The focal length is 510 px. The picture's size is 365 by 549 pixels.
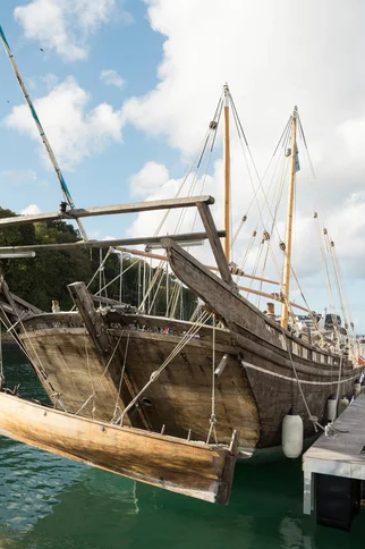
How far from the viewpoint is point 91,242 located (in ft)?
30.3

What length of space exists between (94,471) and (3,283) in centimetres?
520

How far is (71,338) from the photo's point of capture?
10.4 meters

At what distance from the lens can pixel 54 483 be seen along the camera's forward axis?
11462 mm

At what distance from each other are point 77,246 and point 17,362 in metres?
35.1

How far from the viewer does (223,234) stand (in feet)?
26.6

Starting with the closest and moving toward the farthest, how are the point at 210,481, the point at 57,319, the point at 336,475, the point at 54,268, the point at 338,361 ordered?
the point at 210,481 → the point at 336,475 → the point at 57,319 → the point at 338,361 → the point at 54,268

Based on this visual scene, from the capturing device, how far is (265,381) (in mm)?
10070

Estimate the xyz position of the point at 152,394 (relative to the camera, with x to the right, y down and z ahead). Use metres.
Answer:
(-0.61, 2.41, 10.45)

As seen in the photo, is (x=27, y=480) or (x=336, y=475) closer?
(x=336, y=475)

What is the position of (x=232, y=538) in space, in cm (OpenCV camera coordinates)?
(82, 428, 856)

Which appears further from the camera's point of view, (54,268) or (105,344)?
(54,268)

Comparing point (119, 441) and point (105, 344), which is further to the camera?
point (105, 344)

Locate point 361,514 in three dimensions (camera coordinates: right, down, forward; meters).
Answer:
(3.32, 4.46, 9.83)

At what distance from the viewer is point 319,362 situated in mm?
14262

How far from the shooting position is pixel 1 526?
8.72 metres

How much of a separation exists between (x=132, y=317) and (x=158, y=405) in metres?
2.12

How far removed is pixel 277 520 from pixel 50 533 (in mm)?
4000

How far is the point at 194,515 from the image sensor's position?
31.2 ft

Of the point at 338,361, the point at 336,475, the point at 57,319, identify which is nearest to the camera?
the point at 336,475

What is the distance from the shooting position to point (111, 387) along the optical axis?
35.4 ft

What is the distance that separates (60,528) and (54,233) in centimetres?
6759

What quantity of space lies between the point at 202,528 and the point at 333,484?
2362 mm
